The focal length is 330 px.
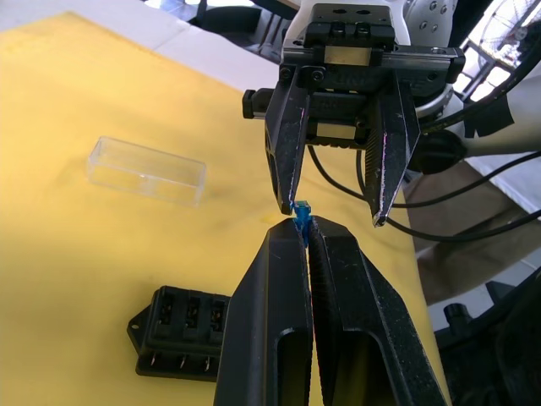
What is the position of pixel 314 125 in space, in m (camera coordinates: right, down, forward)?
(0.022, -0.037, 0.163)

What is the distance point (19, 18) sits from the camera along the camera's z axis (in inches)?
16.36

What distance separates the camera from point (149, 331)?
0.182 m

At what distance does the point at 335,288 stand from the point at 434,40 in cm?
21.9

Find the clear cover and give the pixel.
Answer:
(147, 170)

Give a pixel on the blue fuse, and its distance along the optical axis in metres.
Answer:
[301, 210], 0.098 metres

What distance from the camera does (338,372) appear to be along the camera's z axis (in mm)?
63

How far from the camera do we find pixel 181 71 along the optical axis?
0.478 m

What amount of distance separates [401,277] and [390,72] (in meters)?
0.253

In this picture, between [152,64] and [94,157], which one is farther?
[152,64]

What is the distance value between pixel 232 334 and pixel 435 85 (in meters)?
0.133

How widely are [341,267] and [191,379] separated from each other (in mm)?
163

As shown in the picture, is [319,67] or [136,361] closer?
[319,67]

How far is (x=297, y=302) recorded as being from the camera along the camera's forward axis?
0.062m

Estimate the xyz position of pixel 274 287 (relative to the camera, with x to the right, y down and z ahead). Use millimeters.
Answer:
(1, 17, 66)

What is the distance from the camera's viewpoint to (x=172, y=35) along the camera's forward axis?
60.2cm

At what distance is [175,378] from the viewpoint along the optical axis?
19.6 cm

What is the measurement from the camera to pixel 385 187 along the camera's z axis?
0.108 meters
